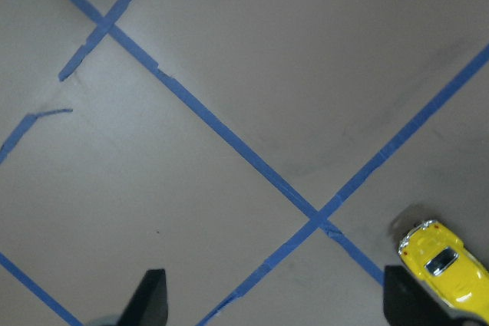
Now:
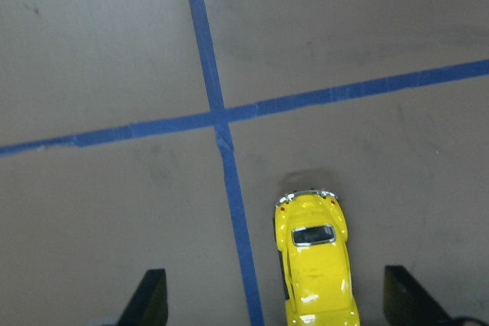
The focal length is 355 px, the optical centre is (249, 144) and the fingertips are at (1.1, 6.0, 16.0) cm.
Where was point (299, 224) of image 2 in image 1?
[425, 259]
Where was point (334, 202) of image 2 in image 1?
[437, 226]
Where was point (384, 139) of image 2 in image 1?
[440, 158]
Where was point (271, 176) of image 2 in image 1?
[379, 232]
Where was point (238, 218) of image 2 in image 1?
[376, 274]
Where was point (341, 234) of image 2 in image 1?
[457, 245]
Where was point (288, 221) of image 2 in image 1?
[416, 260]
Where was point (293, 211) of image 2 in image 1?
[414, 251]
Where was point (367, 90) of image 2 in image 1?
[405, 136]
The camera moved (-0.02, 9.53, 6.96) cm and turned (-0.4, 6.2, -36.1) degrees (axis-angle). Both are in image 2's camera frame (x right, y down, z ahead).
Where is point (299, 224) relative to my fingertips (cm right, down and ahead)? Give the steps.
Match in image 1: (425, 259)
Lens distortion: small
Corrected for the turn = (425, 259) rotated by (0.4, -6.2, 36.1) degrees = (286, 320)
Parallax in y = 320 - 224 = 96 px
Pixels from centre = 320 - 144 = 176 px
Depth = (focal length × move down - pixels from centre × move ahead) / parallax = (355 × 9.53 - 176 × 6.96) / 96 = (3383.15 - 1224.96) / 96 = 2158.19 / 96 = 22.5 cm
Right of the camera = (x - centre x) × depth / focal length = (299 - 249) × 22.5 / 355 = 3.2 cm
Down from the camera = (y - centre y) × depth / focal length = (224 - 144) × 22.5 / 355 = 5.1 cm
From the fingertips = (right, down, depth) - fingertips = (3.2, 5.1, 22.5) - (1.1, 6.0, 16.0) = (2.1, -0.9, 6.5) cm
Would the fingertips close on that exact spot? no
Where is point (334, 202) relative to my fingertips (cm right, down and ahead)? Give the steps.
Match in image 1: (437, 226)
Lens distortion: small
Corrected for the turn = (437, 226) rotated by (0.4, -6.2, 36.1) degrees = (314, 300)
Parallax in y = 300 - 202 = 98 px
Pixels from centre = 300 - 144 = 156 px
Depth = (focal length × move down - pixels from centre × move ahead) / parallax = (355 × 9.53 - 156 × 6.96) / 98 = (3383.15 - 1085.76) / 98 = 2297.39 / 98 = 23.4 cm
Right of the camera = (x - centre x) × depth / focal length = (334 - 249) × 23.4 / 355 = 5.6 cm
Down from the camera = (y - centre y) × depth / focal length = (202 - 144) × 23.4 / 355 = 3.8 cm
From the fingertips = (right, down, depth) - fingertips = (5.6, 3.8, 23.4) - (1.1, 6.0, 16.0) = (4.5, -2.2, 7.4) cm
Would the fingertips close on that exact spot? no
